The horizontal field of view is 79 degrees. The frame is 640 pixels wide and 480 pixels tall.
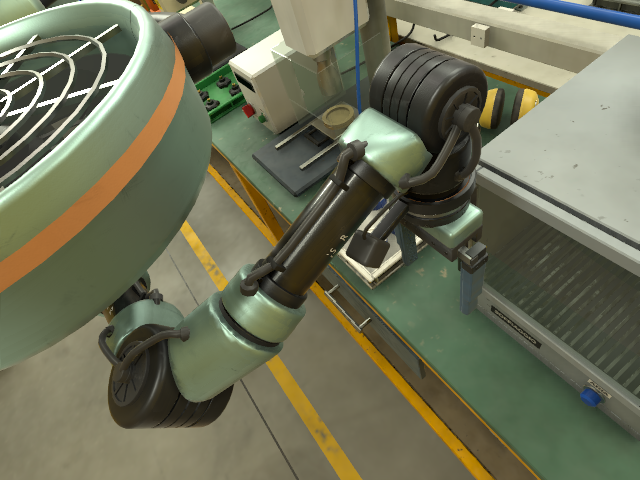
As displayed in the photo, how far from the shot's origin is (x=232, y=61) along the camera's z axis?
108.2cm

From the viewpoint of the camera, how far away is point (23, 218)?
0.470ft

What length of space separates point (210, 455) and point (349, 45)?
161.0 cm

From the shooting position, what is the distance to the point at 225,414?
1594mm

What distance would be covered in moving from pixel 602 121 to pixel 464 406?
1.02 m

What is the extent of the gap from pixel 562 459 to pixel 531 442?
0.04 m

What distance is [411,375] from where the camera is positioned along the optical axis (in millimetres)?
1299

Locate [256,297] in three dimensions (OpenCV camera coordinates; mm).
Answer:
(-44, 39, 268)

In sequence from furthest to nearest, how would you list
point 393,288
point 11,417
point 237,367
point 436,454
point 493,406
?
point 11,417
point 436,454
point 393,288
point 493,406
point 237,367

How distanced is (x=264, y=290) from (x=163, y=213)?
0.336ft

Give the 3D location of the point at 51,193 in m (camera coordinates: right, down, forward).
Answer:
(-0.101, -0.018, 0.147)

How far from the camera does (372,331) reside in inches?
56.12

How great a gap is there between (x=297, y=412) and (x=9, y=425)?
4.653 feet

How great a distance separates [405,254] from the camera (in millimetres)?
468

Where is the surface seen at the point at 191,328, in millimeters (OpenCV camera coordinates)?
(-95, 65, 289)

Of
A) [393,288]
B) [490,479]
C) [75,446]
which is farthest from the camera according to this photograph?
[75,446]

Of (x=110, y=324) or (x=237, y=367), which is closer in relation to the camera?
(x=237, y=367)

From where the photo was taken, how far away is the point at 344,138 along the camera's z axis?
0.26m

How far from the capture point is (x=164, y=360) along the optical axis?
0.29m

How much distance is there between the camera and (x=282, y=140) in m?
1.11

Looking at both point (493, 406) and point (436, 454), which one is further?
point (436, 454)

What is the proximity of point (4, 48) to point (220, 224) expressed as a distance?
79.40 inches

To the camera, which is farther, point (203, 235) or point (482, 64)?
point (203, 235)
